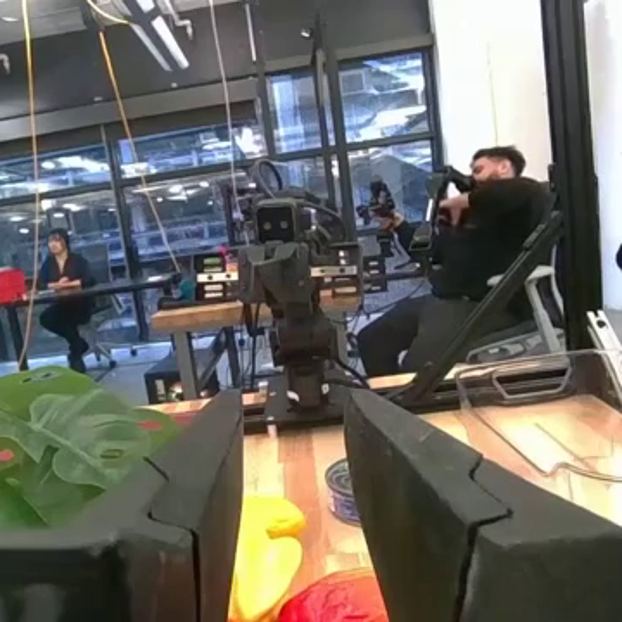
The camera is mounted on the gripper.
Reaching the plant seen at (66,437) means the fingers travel 8 cm left, 7 cm down and 10 cm forward.
